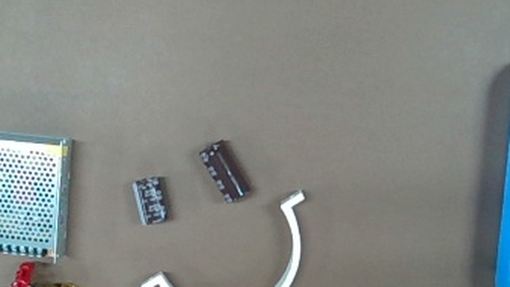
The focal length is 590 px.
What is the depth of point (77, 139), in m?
0.628
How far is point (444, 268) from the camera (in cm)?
63.7
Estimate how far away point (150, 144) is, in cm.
62.7
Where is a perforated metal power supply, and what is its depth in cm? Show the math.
Pixel: (17, 172)
Edges: (12, 255), (20, 134)
Size in pixels = sqrt((20 - 12)**2 + (255 - 134)**2) = 121 px
Real size ~ 12.7 cm
Distance = focal length * real size / size in pixels = 590 * 12.7 / 121 = 61.9 cm
